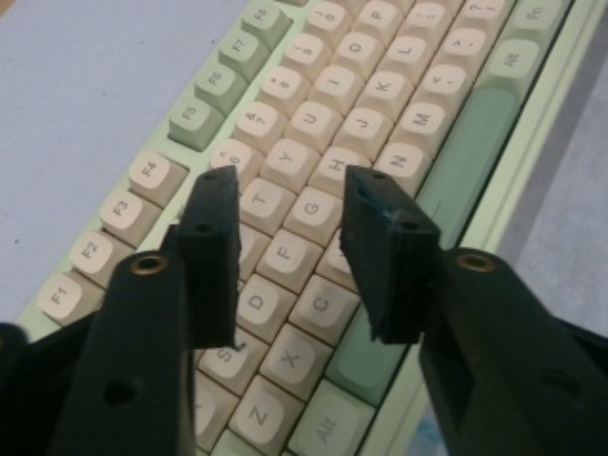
Could you estimate how far pixel (170, 221) is from the camera in inches? 6.0
Could you estimate how far pixel (456, 304) is from the camera in inches? 2.8
Could you estimate how far pixel (551, 242) is from the camera in inches? 6.1
Could you estimate how far pixel (59, 141) is from the camera in inches? 9.1
Could you estimate how far pixel (331, 392) is from the camera in inches? 4.8
